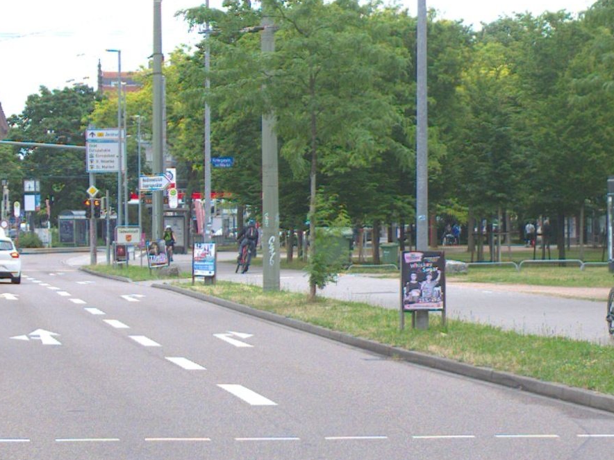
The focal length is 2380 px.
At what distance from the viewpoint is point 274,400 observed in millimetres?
21643

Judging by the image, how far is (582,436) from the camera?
18.3 metres

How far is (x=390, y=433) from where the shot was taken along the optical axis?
1847 cm

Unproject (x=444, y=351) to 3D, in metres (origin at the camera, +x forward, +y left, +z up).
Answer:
(29.67, -1.70, -1.50)

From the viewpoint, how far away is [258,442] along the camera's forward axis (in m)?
17.7

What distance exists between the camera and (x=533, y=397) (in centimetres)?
2250

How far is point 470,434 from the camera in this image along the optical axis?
18451mm

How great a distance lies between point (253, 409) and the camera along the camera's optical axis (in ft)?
67.2

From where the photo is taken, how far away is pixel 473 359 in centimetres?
2794

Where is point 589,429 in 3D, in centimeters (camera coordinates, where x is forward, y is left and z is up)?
(1901, -225, -158)

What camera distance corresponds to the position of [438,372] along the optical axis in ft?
86.4

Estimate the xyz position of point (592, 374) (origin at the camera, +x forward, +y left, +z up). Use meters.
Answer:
(23.62, -2.82, -1.42)
